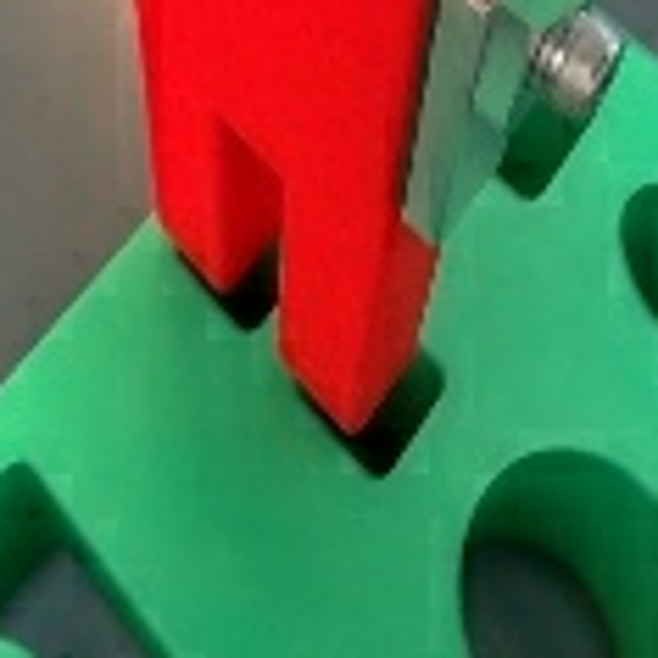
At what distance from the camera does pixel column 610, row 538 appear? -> That's 21.8 centimetres.
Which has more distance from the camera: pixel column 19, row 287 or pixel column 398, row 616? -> Pixel column 19, row 287 sits farther back.
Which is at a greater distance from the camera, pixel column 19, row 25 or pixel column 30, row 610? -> Probably pixel column 19, row 25.
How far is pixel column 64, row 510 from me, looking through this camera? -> About 18.8 centimetres from the camera.
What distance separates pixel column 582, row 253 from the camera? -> Looks like 21.9 centimetres.
